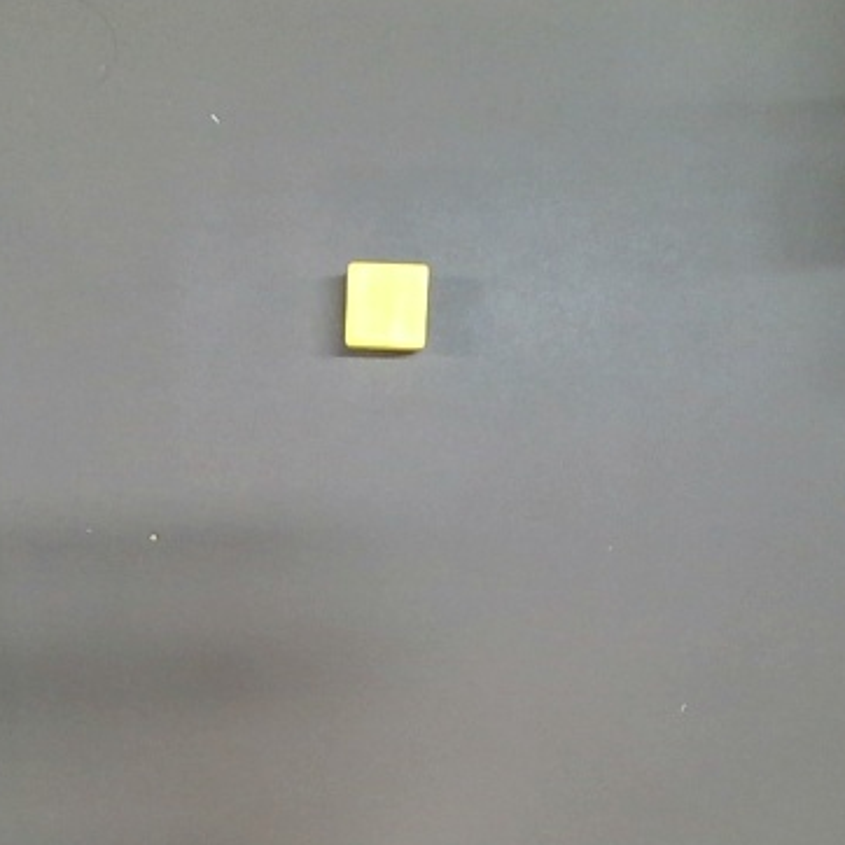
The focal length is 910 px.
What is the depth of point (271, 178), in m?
0.579
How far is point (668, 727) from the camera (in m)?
0.638
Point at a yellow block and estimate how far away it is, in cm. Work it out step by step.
Pixel: (388, 306)
Edges: (384, 354), (387, 263)
Apparent size = √((387 - 384)² + (354 - 263)²) = 91 px
Actual size ≈ 5.4 cm
Distance = focal length × actual size / apparent size = 910 × 5.4 / 91 = 54.0 cm
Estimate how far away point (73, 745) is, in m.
0.646
